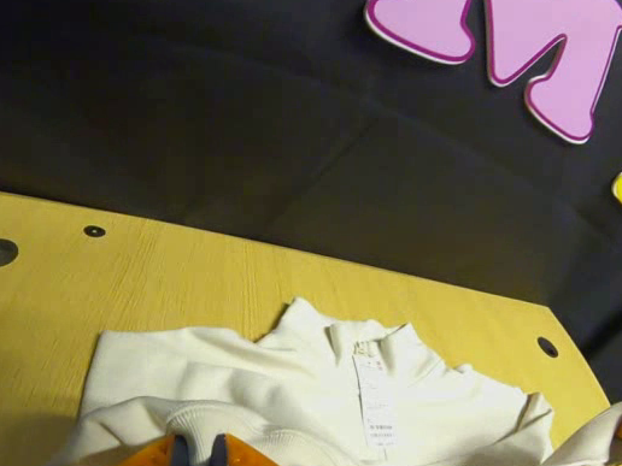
[request] Work out how far the cream garment seen at (350,407) is from the camera's viewpoint. (Unit: metres)
[reply] 0.314
[request] Measure the straight-line distance from the spot at pixel (318,96) to the cream garment seen at (350,407). (Unit: metres)
[reply] 0.325
[request] Compute the depth of the spot at pixel (374,99) in camera coordinates. (Unit: metres)
[reply] 0.361
[request] What's the depth of the spot at pixel (264,172) in this frame (metres)?
[reply] 0.418
